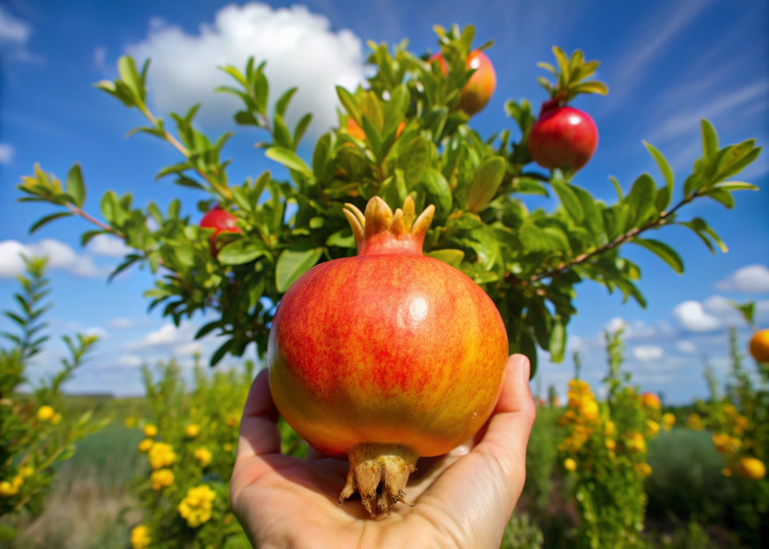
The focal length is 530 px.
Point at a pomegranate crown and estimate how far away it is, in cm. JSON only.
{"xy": [389, 228], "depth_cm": 23.6}
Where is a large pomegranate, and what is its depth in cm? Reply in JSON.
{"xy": [385, 354], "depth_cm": 18.9}
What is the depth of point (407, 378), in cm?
18.9
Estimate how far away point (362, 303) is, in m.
0.194
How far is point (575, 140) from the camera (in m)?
0.320
